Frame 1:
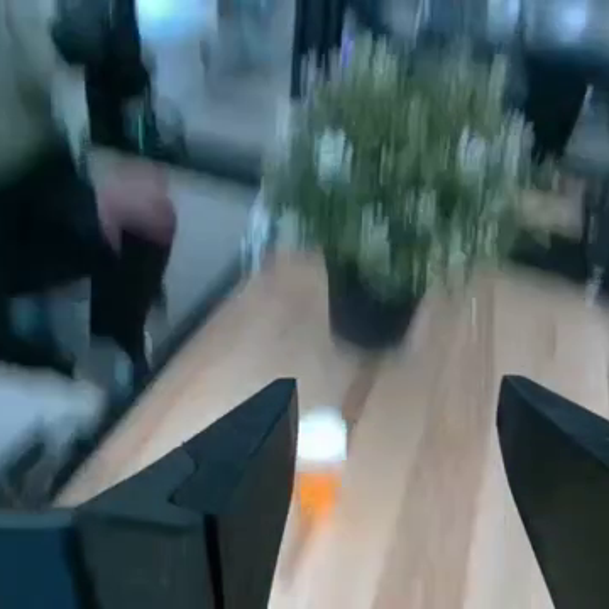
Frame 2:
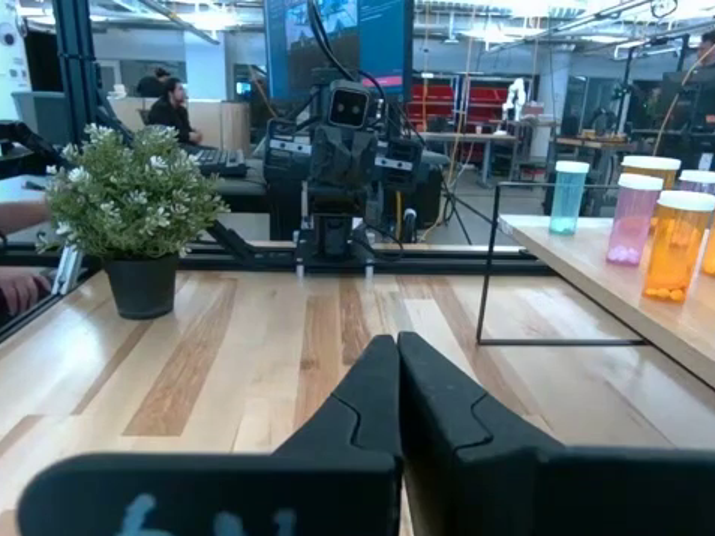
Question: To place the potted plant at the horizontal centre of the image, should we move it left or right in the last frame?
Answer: right

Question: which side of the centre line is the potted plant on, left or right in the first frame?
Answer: right

